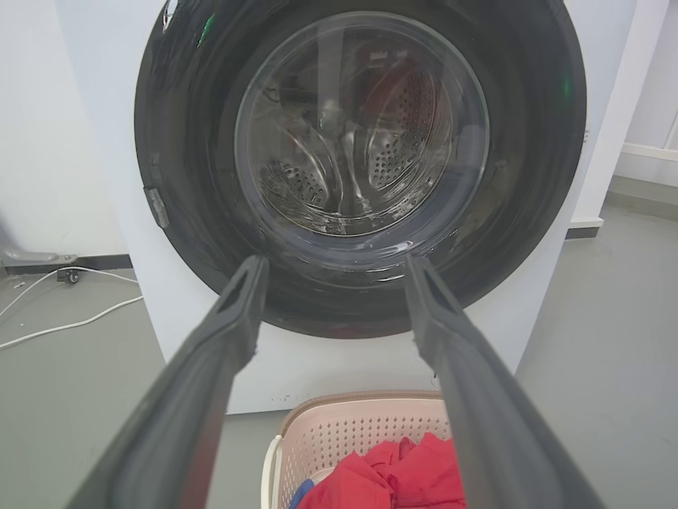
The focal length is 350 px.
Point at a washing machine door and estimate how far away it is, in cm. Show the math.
Location: (188, 176)
Edge pixels: (140, 169), (574, 169)
Span in the image = 574 - 140 = 434 px
Real span: about 48.8 cm
Distance = focal length * real span / span in the image = 350 * 48.8 / 434 = 39.4 cm
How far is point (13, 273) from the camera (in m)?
1.056
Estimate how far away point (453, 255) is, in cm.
46.4
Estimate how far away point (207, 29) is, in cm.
32.0
